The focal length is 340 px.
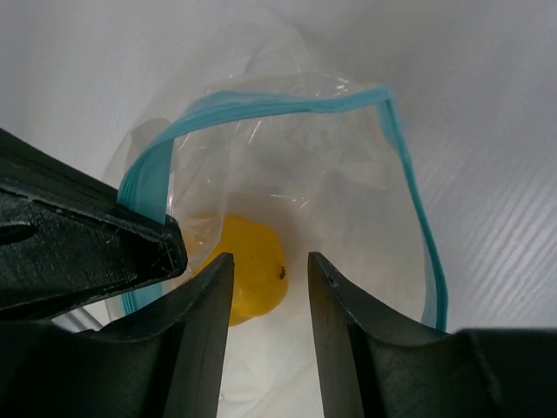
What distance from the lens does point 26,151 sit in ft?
0.28

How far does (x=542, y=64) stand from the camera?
15.0cm

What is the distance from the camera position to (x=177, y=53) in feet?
0.76

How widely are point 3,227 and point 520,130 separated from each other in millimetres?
198

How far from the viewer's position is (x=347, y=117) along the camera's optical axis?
0.19 metres

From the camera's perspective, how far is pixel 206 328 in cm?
9.1

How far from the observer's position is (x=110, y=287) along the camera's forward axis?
90 millimetres

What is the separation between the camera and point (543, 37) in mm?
148

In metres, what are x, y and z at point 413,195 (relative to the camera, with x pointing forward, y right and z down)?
(0.181, 0.072, -0.009)

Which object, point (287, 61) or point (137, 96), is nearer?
point (287, 61)

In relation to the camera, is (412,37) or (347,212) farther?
(347,212)

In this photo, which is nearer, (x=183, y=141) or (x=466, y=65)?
(x=466, y=65)

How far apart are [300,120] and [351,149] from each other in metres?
0.04

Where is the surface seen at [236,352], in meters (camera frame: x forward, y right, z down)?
(0.258, -0.032, 0.106)

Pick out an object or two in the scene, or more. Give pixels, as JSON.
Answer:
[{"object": "clear zip-top bag", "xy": [339, 183]}]

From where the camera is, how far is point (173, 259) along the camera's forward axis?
0.306 ft

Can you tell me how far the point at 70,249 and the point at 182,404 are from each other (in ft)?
0.15

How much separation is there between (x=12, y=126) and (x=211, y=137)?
0.765ft
